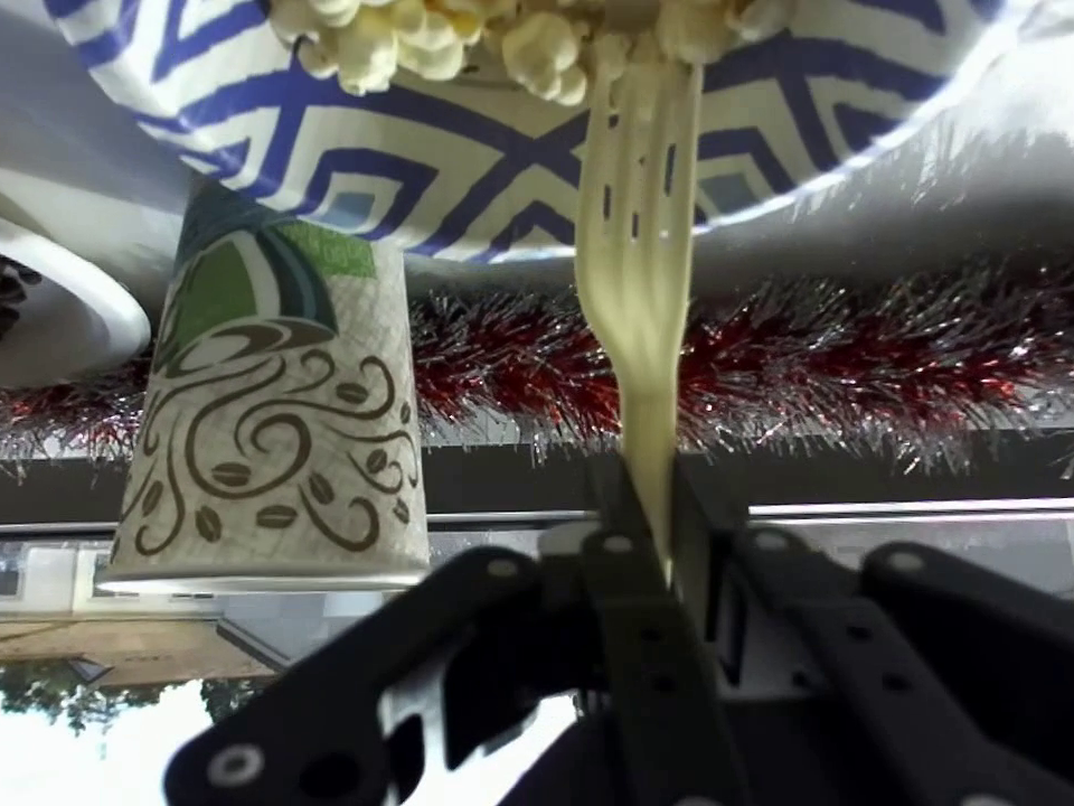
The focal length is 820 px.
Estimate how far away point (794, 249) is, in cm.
28.3
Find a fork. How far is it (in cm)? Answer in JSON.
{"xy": [639, 163], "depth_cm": 16.4}
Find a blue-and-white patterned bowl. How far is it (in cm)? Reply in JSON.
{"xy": [425, 166], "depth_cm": 18.8}
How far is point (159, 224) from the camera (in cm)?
26.2
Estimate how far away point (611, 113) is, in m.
0.166
